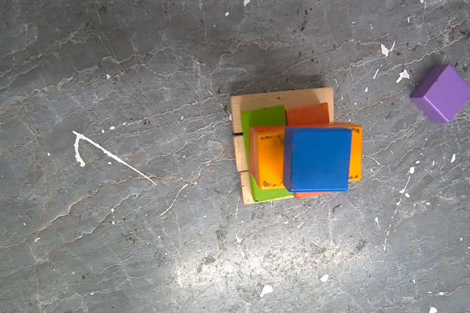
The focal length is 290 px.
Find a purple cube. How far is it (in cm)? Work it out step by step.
Pixel: (442, 93)
Opposite edges: (424, 77), (460, 110)
Size in the image = sqrt((460 - 424)^2 + (110 - 77)^2) = 49 px
True size ≈ 3.5 cm
Distance from the camera = focal length * true size / size in the image = 290 * 3.5 / 49 = 20.7 cm
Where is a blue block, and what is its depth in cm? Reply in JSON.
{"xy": [316, 158], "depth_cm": 14.0}
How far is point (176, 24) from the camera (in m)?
0.206
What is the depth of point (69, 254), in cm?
23.0
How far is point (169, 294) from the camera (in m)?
0.243
